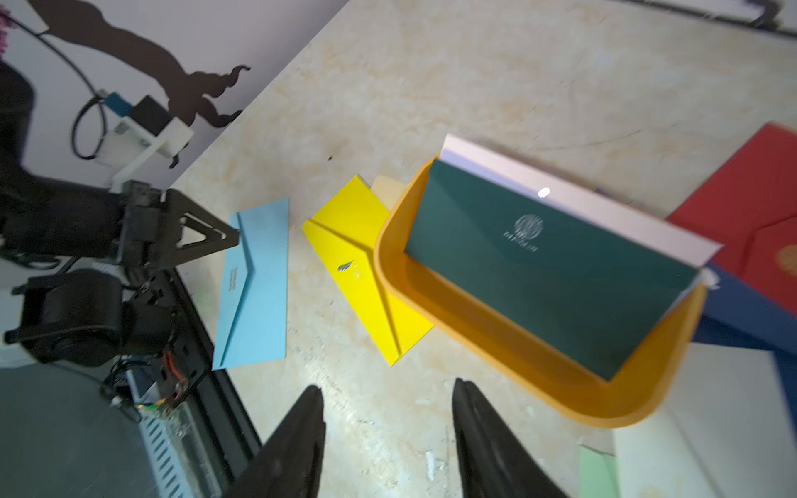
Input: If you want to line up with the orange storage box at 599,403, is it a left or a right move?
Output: Right.
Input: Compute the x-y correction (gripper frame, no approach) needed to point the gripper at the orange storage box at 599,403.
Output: Right by 163 millimeters / down by 116 millimeters.
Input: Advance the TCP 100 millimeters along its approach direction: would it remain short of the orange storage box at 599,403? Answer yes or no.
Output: No.
